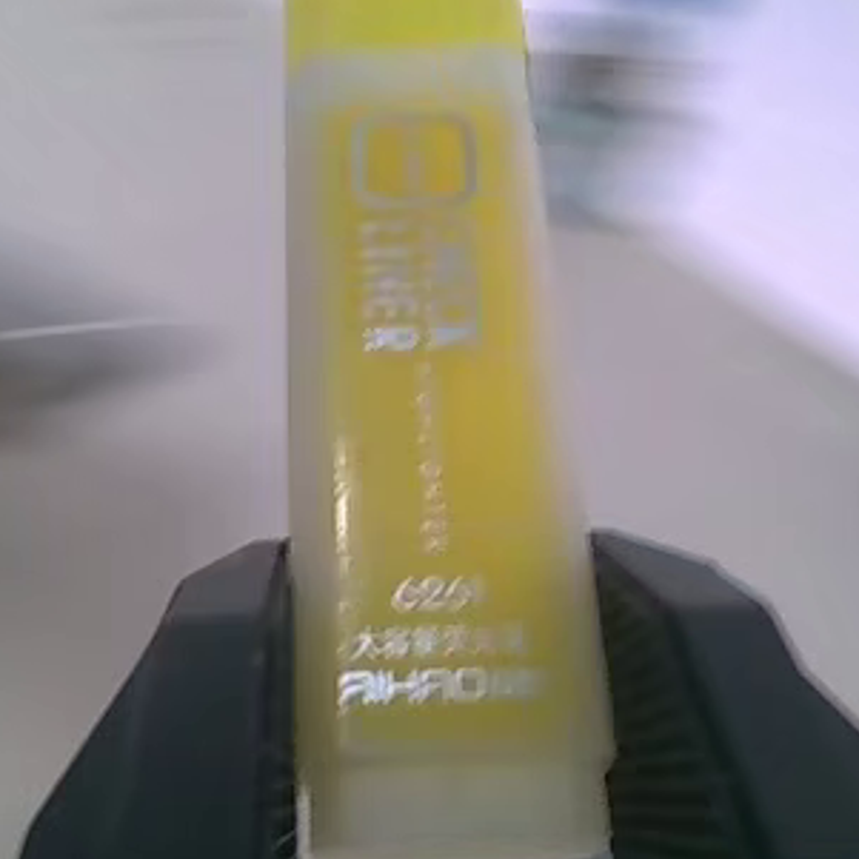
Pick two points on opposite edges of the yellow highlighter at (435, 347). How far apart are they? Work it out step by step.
True size ≈ 2.2 cm
Endpoints: (289, 356), (545, 341)
Apparent size = √((545 - 289)² + (356 - 341)²) = 256 px
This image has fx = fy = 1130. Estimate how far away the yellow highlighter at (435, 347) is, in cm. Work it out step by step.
Distance = focal length · true size / apparent size = 1130 · 2.2 / 256 = 9.7 cm
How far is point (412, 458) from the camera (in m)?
0.09
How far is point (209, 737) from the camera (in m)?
0.07
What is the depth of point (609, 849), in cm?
8.3
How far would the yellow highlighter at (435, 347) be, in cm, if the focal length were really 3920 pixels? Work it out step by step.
Distance = focal length · true size / apparent size = 3920 · 2.2 / 256 = 33.7 cm
